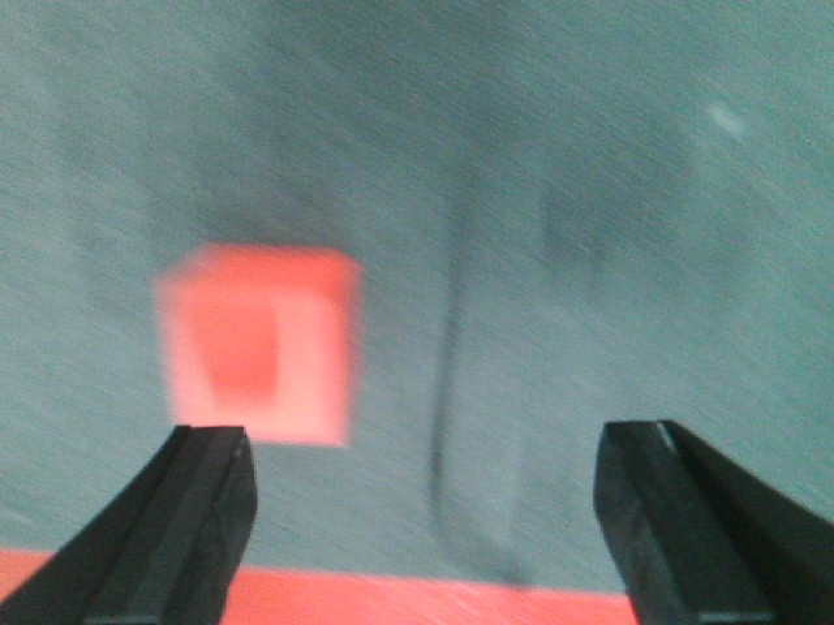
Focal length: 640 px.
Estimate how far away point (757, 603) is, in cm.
7.8
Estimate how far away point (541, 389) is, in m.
0.169
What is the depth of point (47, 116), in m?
0.154
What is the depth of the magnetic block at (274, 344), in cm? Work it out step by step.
Physical size ≈ 5.1 cm
Opposite edges: (162, 340), (356, 348)
Size in the image = √((356 - 162)² + (348 - 340)²) = 194 px
Distance from the camera = focal length × physical size / size in the image = 640 × 5.1 / 194 = 16.8 cm
